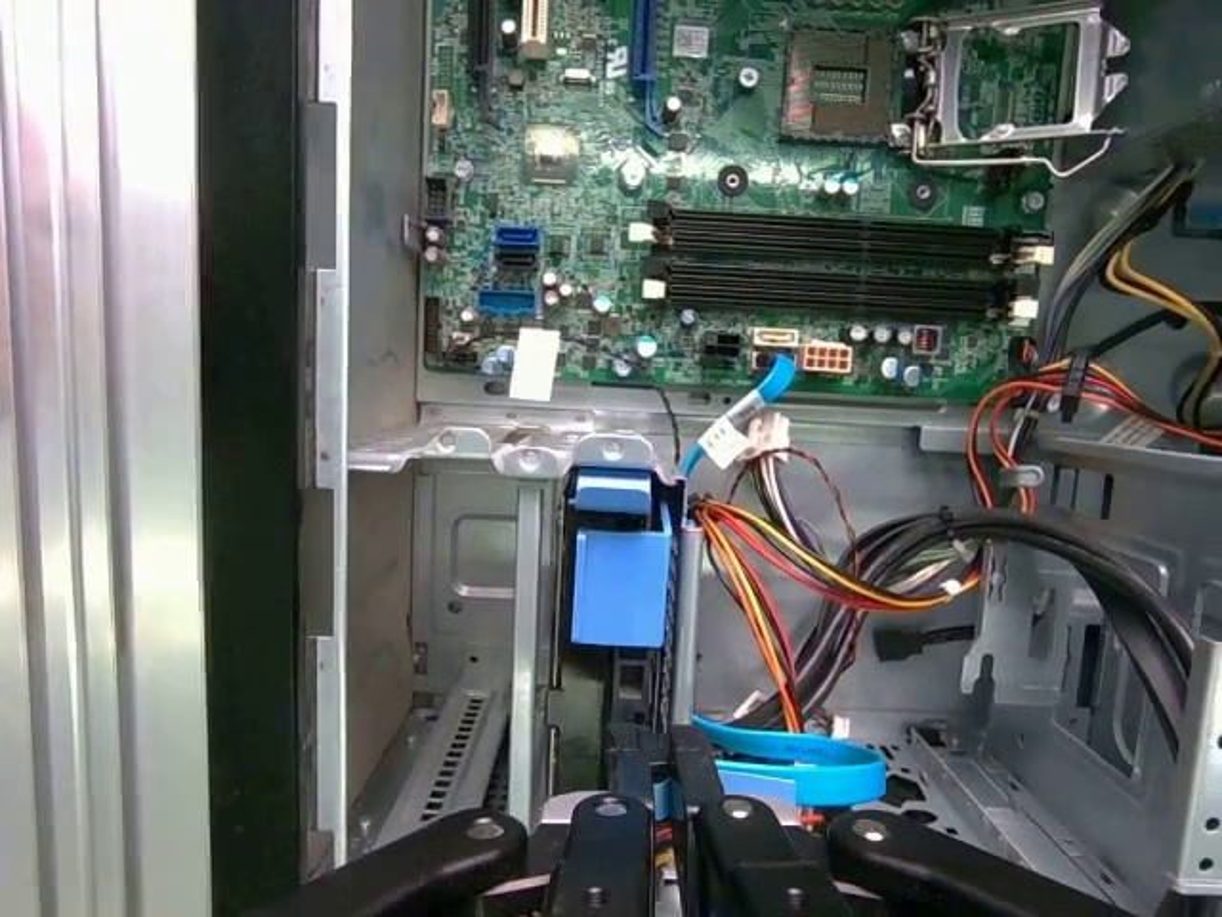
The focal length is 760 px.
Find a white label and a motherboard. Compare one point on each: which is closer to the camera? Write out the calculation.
White label: pixel (537, 354), depth ~ 24.4 cm
Motherboard: pixel (680, 186), depth ~ 29.4 cm
Depths: 24.4 < 29.4
Answer: white label
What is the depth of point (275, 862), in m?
0.160
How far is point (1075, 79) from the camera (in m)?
0.272
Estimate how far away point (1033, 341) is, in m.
0.294
